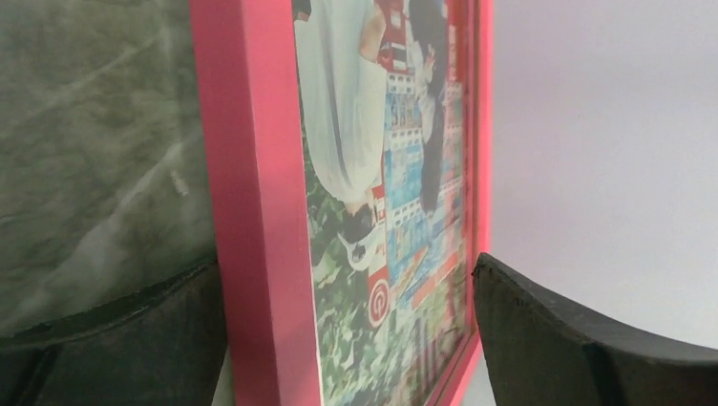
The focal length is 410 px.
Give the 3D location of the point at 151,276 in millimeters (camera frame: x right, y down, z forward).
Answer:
(-62, 22, 124)

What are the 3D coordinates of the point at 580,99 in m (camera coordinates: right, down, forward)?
(0.227, -0.105, 0.413)

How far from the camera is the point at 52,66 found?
0.100 m

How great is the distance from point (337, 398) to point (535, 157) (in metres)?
0.344

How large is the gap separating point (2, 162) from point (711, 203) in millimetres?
494

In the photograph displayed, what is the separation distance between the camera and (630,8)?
15.03 inches

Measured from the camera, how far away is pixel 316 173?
0.601 feet

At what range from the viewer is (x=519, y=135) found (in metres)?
0.447

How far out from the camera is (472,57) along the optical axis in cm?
37.7

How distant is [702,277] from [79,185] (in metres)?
0.494

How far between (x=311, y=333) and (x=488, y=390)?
44.7 centimetres

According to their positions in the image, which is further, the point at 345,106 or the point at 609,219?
the point at 609,219

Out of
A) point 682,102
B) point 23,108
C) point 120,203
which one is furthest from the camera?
point 682,102

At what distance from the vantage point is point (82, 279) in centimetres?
10.8

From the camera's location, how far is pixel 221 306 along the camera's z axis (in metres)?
0.131

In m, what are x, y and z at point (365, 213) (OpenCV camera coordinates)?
(0.004, 0.006, 0.224)

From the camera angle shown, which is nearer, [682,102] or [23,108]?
[23,108]

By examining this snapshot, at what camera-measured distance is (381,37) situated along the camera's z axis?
0.231 metres

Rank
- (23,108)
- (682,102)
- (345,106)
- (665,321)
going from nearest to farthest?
(23,108) → (345,106) → (682,102) → (665,321)

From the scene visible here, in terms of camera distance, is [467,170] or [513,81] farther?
[513,81]

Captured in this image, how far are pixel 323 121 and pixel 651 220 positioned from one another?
37.6 centimetres

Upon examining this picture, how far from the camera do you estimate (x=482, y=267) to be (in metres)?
0.135

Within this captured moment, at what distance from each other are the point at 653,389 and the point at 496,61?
451 millimetres
